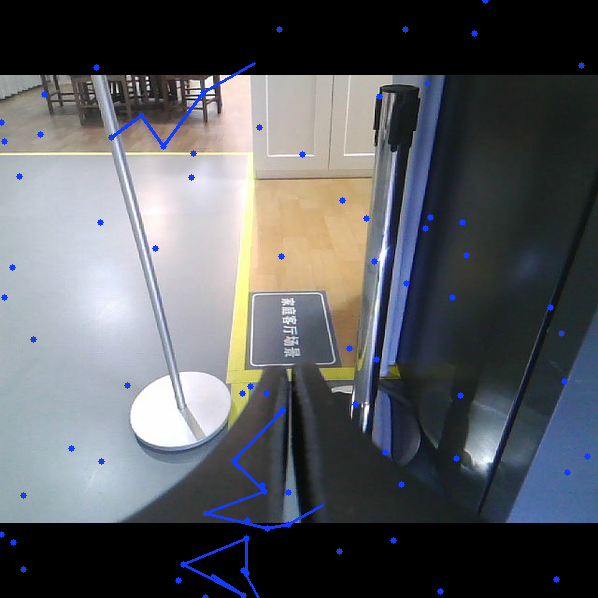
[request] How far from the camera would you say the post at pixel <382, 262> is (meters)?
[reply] ~0.94 m.
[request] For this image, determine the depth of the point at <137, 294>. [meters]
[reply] ~1.87 m.
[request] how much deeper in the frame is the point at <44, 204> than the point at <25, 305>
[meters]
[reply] ~0.88 m.
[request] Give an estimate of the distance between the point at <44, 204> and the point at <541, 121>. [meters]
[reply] ~2.72 m.
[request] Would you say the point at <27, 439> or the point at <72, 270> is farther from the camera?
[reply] The point at <72, 270>.
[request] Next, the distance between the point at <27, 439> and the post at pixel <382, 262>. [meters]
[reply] ~1.06 m.
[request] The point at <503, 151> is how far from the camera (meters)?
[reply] ~0.77 m.
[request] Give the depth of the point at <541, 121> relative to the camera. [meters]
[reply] ~0.66 m.
